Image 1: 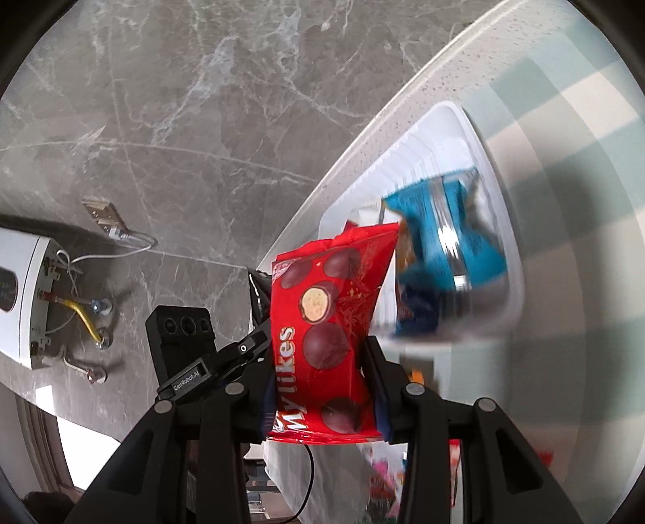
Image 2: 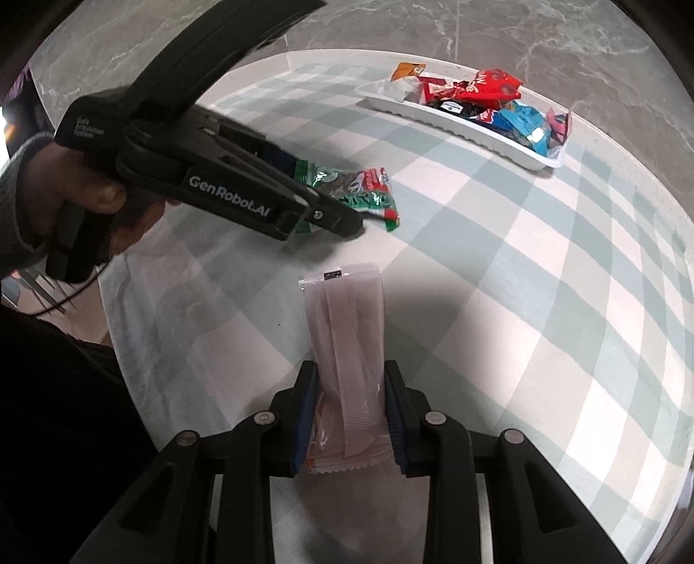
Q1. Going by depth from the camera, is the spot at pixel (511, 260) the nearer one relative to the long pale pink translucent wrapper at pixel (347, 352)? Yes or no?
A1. no

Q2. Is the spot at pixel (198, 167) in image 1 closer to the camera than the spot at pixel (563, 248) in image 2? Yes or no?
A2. no

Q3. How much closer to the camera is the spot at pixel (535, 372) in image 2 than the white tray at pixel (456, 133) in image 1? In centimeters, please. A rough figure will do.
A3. 5

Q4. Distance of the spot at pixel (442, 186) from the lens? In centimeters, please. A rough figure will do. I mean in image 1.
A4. 14

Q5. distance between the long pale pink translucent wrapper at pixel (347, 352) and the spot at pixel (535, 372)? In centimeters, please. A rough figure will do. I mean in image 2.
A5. 11

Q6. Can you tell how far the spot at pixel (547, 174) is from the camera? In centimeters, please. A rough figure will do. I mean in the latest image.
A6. 21

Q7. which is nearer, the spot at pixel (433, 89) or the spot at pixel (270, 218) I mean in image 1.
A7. spot at pixel (433, 89)

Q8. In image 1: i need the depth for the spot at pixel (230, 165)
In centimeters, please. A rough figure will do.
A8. 30

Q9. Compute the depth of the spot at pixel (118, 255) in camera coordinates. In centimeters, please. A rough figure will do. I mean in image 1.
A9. 51

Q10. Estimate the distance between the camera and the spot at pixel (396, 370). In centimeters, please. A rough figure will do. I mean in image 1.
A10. 9

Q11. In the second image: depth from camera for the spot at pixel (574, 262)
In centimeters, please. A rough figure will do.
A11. 15

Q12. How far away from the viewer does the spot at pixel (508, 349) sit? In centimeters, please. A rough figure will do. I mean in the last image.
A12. 13

